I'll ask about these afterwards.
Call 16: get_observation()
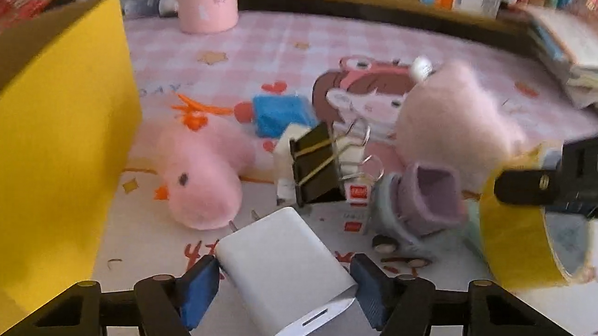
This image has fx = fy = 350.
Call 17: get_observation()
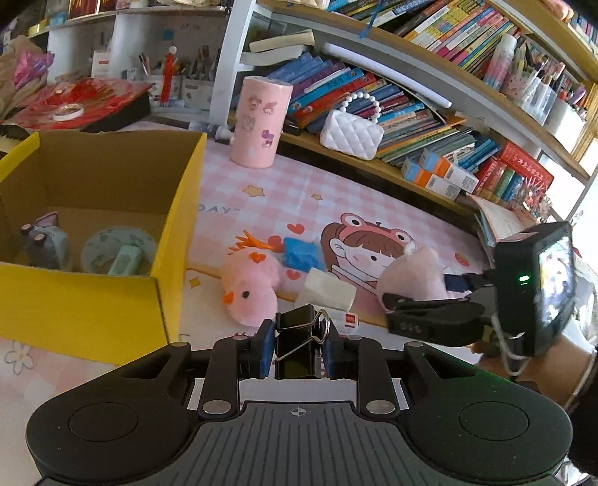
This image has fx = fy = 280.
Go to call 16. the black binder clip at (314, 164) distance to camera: 18.5 cm
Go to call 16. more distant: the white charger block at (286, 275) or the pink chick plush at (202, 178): The pink chick plush
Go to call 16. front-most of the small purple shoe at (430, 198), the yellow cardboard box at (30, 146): The yellow cardboard box
